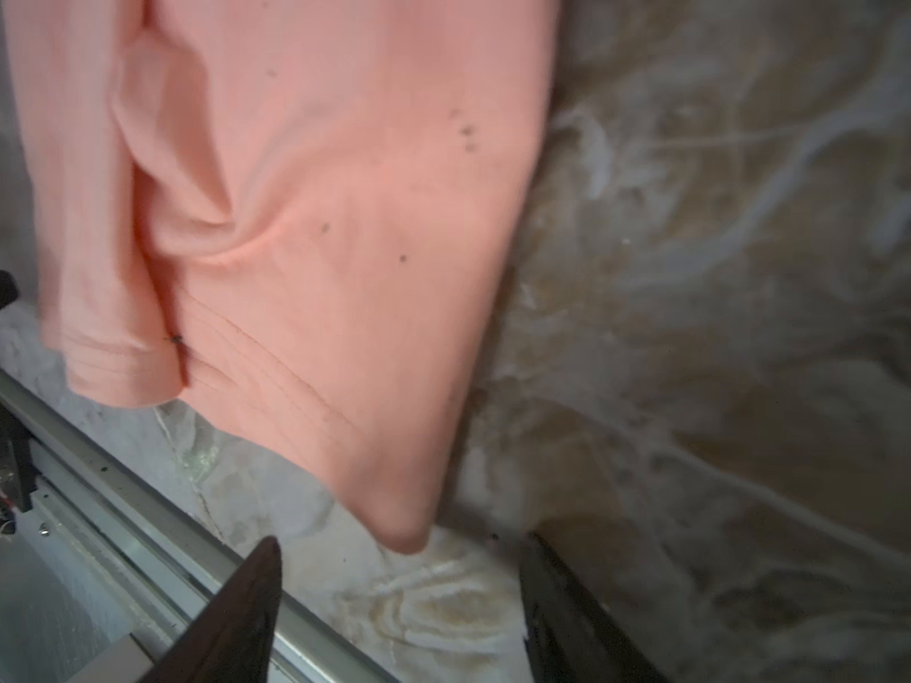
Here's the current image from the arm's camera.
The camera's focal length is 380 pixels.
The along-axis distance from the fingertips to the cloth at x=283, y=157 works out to 40 millimeters.
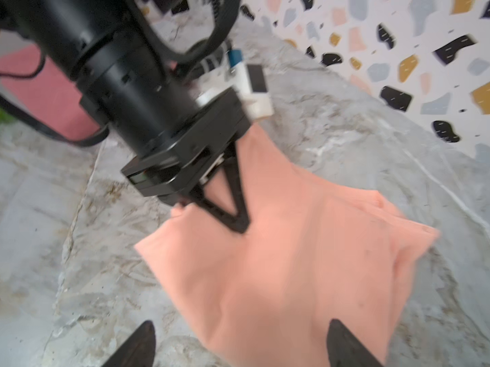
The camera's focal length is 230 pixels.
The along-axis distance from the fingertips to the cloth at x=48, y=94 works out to 285 millimeters.
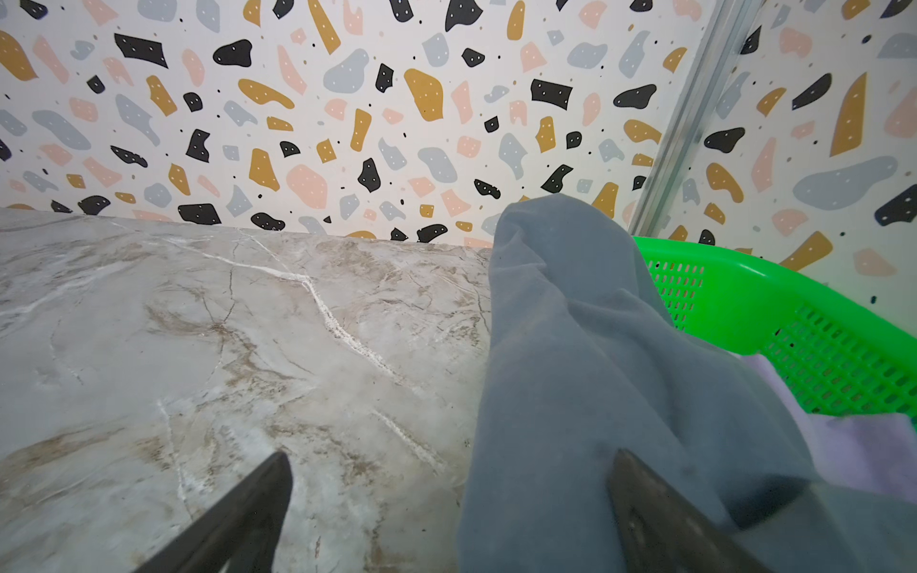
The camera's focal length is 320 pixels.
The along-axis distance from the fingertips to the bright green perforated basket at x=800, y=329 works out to 156 millimeters.
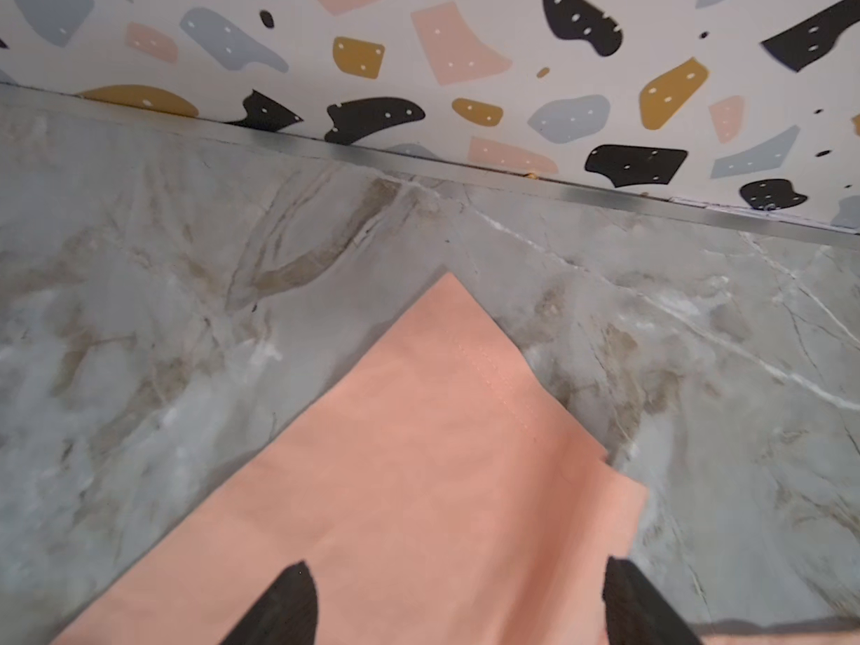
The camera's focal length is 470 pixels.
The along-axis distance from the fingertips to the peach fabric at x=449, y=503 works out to 86 millimeters.
